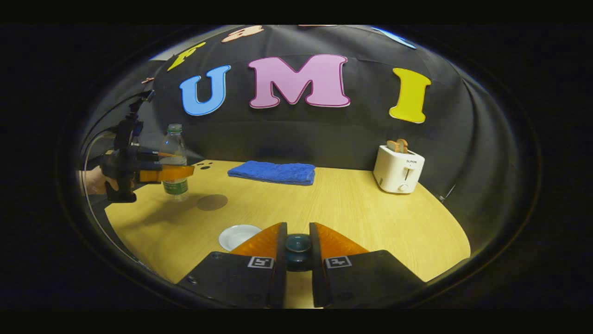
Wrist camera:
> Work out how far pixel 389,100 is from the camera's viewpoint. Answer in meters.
0.399
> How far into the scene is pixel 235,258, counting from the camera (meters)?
0.073
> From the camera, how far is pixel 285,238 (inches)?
4.5
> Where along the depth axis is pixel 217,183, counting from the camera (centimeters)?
52.6
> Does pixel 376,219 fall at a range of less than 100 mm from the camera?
no
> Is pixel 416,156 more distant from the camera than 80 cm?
no
